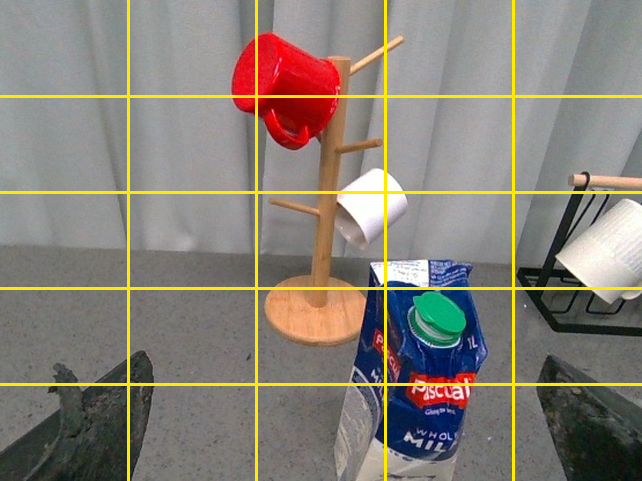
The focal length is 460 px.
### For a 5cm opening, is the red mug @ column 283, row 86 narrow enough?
no

